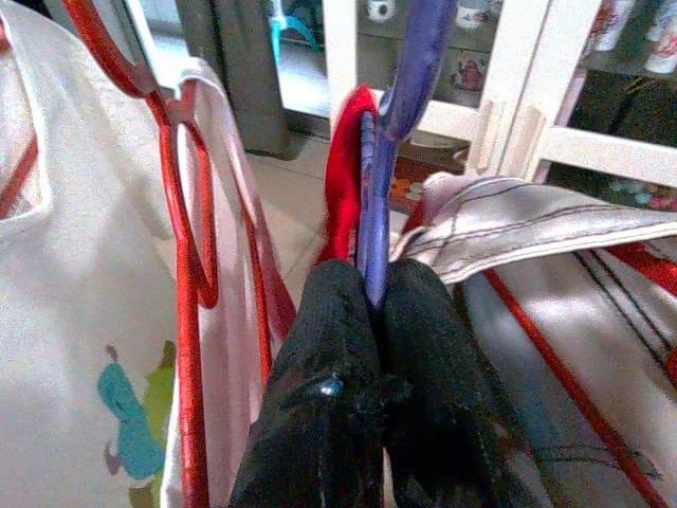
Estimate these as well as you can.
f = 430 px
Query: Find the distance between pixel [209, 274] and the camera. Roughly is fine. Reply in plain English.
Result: Approximately 15cm.
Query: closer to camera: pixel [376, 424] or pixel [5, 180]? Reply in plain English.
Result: It's pixel [376, 424].
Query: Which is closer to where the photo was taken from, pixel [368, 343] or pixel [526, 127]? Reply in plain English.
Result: Pixel [368, 343] sits closer.
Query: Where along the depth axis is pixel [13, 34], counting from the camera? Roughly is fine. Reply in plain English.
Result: About 27cm from the camera.
